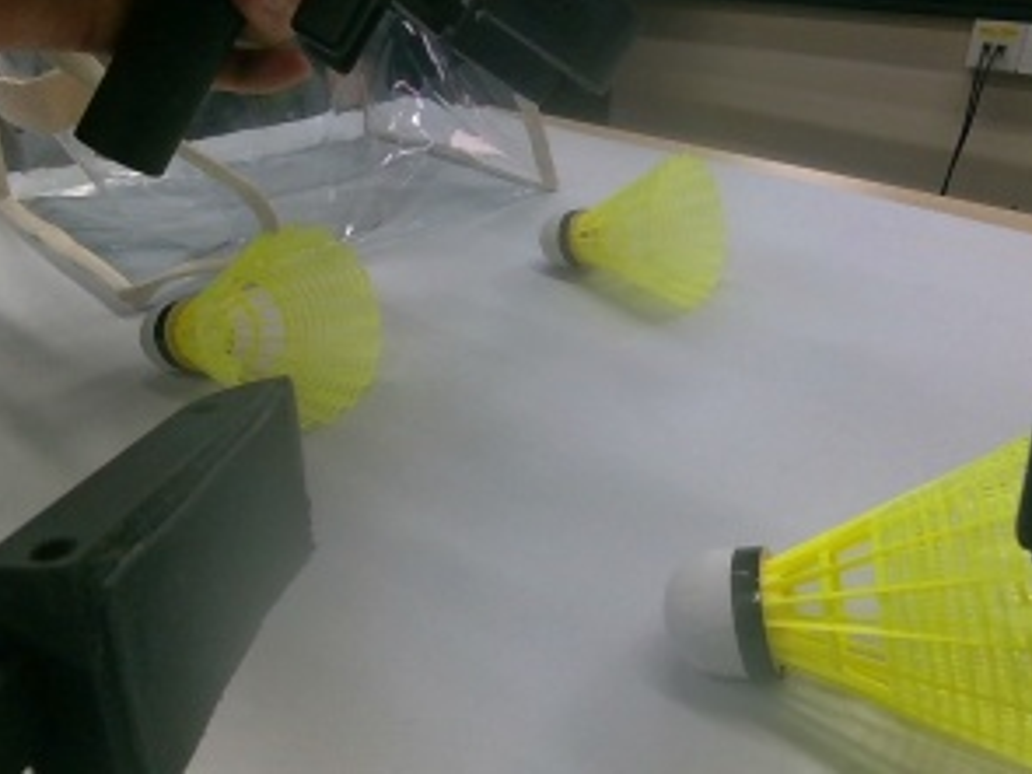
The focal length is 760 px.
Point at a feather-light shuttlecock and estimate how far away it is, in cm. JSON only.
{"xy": [278, 320], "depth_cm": 27.3}
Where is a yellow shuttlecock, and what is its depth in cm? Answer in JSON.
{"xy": [648, 236], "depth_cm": 32.8}
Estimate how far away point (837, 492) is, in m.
0.220
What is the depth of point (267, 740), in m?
0.153
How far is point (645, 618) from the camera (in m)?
0.180
